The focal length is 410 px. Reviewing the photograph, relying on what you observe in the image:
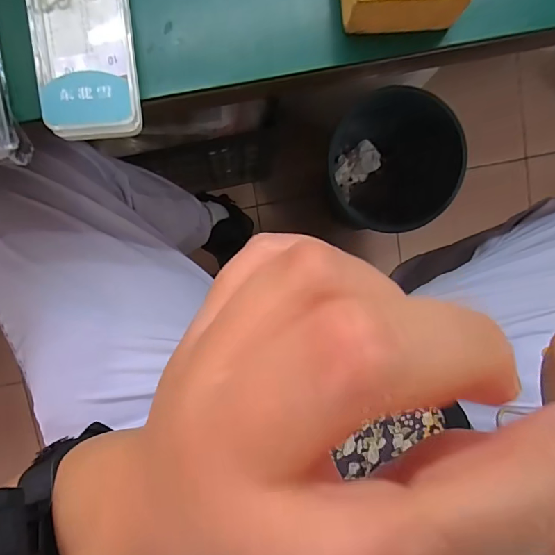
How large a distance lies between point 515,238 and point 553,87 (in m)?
0.75

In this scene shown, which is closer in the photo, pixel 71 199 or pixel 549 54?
pixel 71 199

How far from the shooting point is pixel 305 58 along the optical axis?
287mm

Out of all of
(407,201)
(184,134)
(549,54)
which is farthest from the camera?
(549,54)

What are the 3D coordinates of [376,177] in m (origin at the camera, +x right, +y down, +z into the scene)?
(0.210, -0.205, 0.950)

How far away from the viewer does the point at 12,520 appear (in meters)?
0.13

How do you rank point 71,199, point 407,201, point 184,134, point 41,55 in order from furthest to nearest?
point 407,201, point 184,134, point 71,199, point 41,55

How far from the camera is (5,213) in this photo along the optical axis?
36.6 cm

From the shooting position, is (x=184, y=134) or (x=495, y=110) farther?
(x=495, y=110)

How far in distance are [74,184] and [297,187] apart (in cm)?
61.1

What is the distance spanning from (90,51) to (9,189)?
0.17 metres

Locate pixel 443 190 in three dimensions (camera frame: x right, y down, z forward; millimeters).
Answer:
(287, -143, 774)

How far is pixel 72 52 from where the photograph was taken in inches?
10.58

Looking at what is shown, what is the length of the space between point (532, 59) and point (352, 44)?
0.95m

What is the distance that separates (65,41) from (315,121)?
0.67 meters

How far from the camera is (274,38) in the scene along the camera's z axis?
0.944 ft

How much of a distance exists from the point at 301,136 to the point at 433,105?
26.2 centimetres

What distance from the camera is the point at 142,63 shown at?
27.8 centimetres

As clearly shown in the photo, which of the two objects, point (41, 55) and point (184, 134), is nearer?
point (41, 55)

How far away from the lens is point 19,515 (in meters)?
0.13

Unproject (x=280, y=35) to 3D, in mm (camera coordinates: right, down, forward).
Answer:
(0, -150, 288)

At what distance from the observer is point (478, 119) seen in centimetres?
112.5

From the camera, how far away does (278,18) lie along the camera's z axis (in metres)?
0.29
